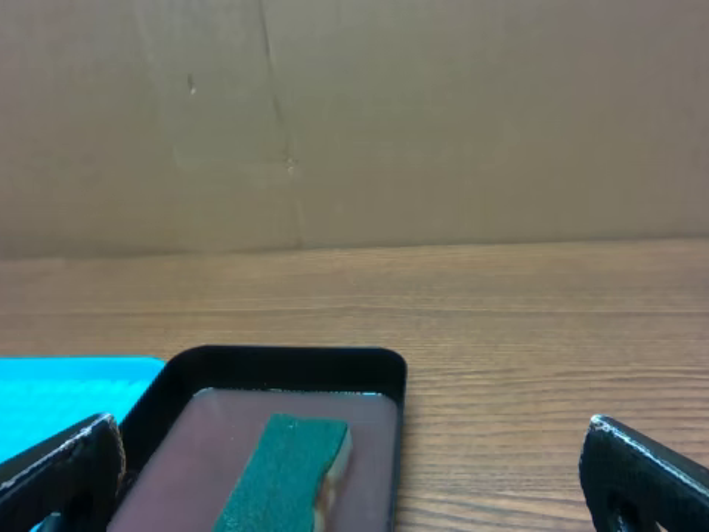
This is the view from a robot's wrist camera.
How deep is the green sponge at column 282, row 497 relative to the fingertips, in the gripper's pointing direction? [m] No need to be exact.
Something like 0.12 meters.
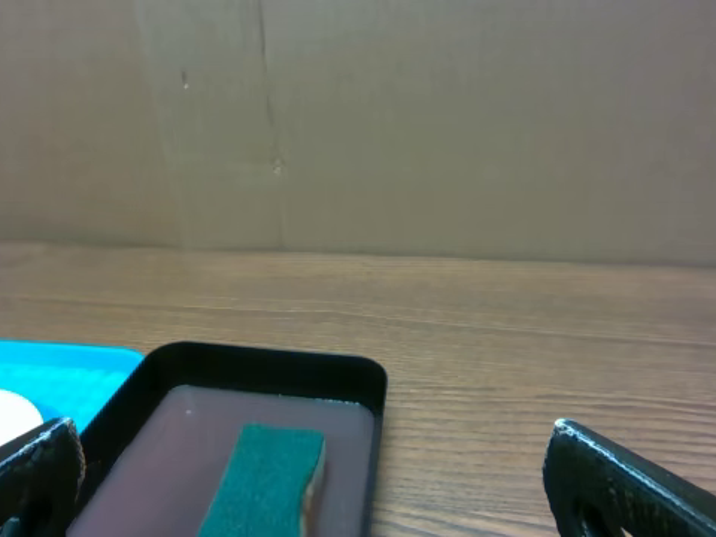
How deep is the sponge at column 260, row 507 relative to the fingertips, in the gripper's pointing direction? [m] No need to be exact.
Something like 0.11 meters.
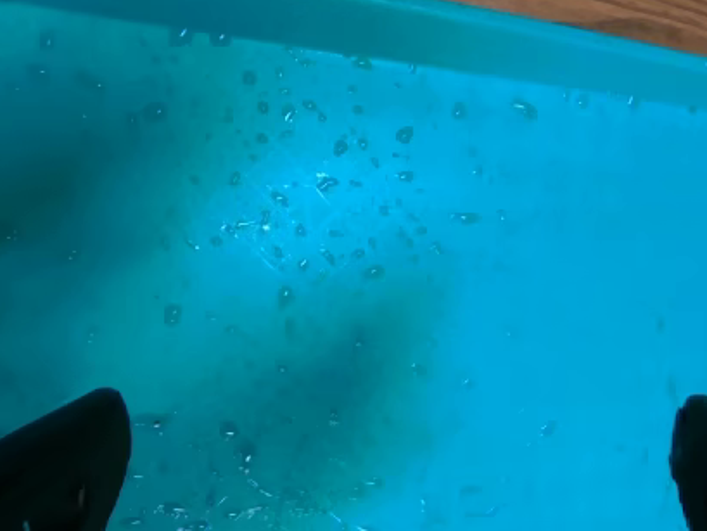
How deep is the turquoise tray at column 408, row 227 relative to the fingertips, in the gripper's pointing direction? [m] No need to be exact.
Something like 0.09 meters.
